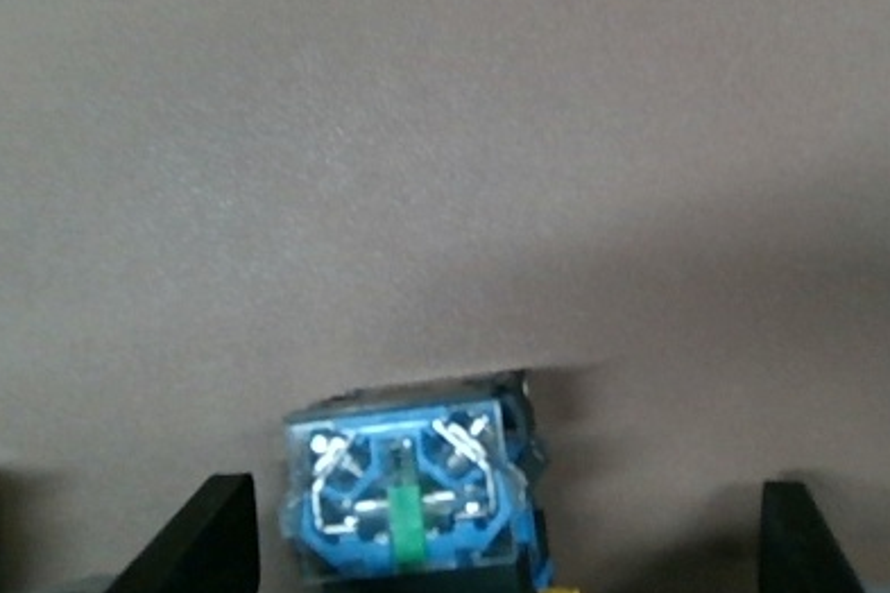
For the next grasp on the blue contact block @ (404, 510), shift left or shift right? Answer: I'm going with left.
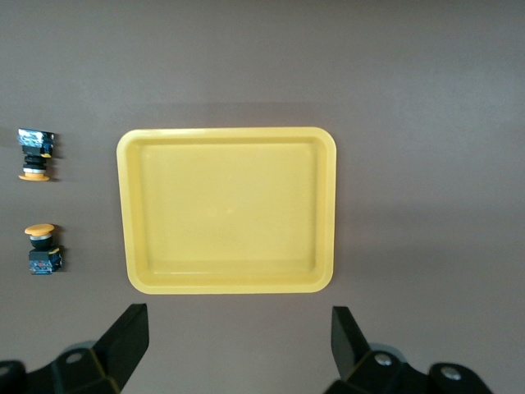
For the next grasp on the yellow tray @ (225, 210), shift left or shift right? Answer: I'm going with left.
